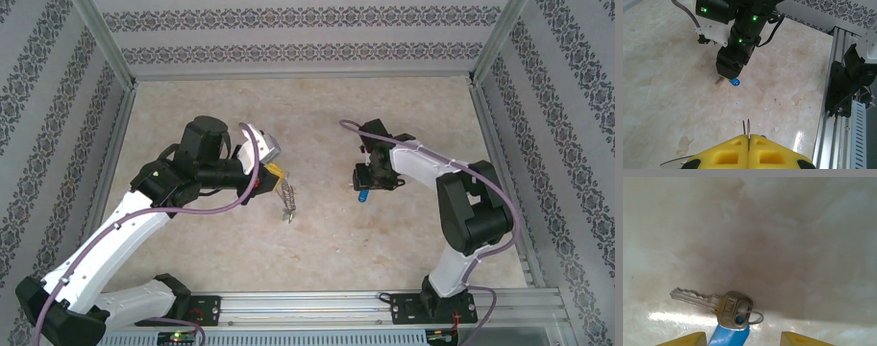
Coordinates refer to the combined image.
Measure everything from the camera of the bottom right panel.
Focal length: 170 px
How far does the camera sit from the small blue-tagged silver key at (733,309) (mm)? A rough figure will do.
=> roughly 105 millimeters
Vertically, in the gripper's view, how far is the small blue-tagged silver key at (733,309) from the jaws' center line (mm)? A rough figure will do.
=> 9 millimeters up
In which direction and by how much should the end effector translate sideways to align with the small blue-tagged silver key at (733,309) (mm)? A rough figure will do.
=> 6 millimeters to the left
